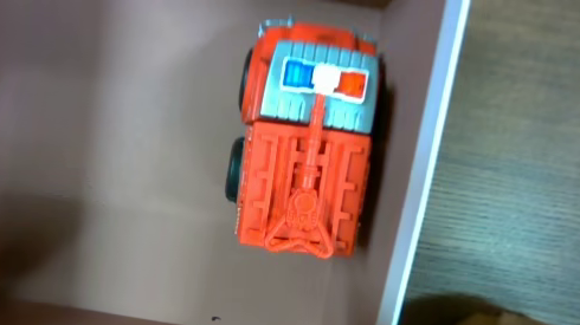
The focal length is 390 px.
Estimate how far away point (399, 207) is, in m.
0.130
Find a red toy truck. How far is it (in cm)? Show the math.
Location: (310, 82)
Edge pixels: (286, 251), (319, 26)
Size in the image = sqrt((319 - 286)^2 + (251 - 26)^2) = 227 px
Physical size ≈ 8.5 cm
Depth = focal length * physical size / size in the image = 390 * 8.5 / 227 = 14.6 cm
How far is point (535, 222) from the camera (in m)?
0.214
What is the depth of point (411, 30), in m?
0.145
